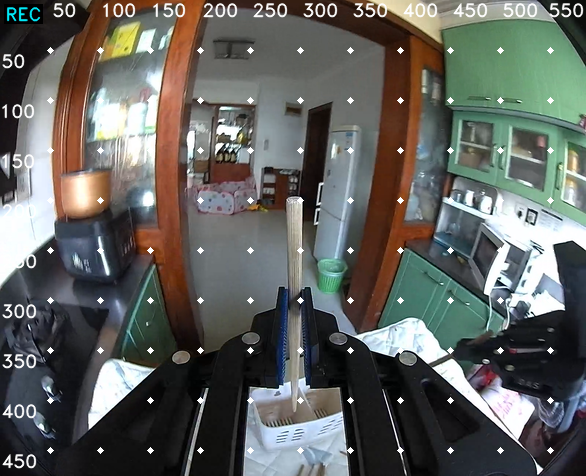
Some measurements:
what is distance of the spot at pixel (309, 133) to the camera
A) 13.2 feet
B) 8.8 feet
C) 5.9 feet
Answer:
A
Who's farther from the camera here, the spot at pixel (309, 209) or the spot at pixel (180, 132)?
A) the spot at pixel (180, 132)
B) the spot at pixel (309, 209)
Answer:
B
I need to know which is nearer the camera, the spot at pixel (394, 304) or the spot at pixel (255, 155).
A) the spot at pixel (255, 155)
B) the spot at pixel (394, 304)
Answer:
B
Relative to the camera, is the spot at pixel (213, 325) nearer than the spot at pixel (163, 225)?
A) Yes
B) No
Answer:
B
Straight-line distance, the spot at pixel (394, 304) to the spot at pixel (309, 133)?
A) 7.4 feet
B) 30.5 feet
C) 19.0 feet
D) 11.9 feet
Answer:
D
